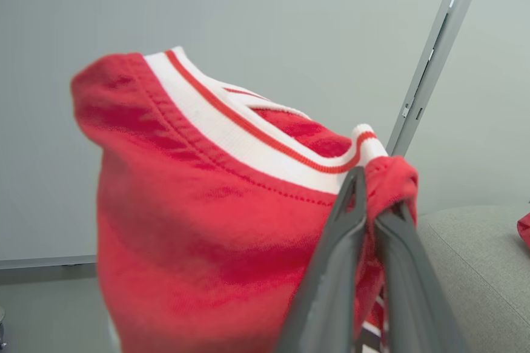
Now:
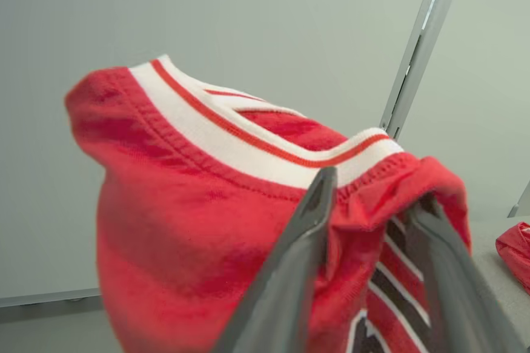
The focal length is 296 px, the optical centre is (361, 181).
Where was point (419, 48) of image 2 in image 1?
[444, 30]
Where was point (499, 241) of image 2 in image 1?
[521, 223]
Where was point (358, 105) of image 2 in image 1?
[382, 84]
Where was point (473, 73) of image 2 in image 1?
[500, 54]
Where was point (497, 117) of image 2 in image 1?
[523, 100]
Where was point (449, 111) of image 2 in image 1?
[474, 93]
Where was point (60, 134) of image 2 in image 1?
hidden
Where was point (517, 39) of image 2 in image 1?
out of view
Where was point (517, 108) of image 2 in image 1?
out of view
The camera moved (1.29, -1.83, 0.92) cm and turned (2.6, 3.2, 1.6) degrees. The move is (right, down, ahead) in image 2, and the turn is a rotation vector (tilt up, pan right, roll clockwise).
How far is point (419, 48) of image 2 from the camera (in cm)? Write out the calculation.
Match in image 1: (444, 30)
Lens distortion: small
Corrected for the turn = (444, 30) rotated by (-2.6, -3.2, -1.6) degrees = (421, 46)
Disparity in x = 421 − 419 = 2 px, too small to triangulate
Estimated depth ≈ 74.8 cm
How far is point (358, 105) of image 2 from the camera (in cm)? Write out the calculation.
Match in image 1: (382, 84)
Lens distortion: small
Corrected for the turn = (382, 84) rotated by (-2.6, -3.2, -1.6) degrees = (363, 99)
Disparity in y = 99 − 105 = -6 px, too small to triangulate
Estimated depth ≈ 74.0 cm
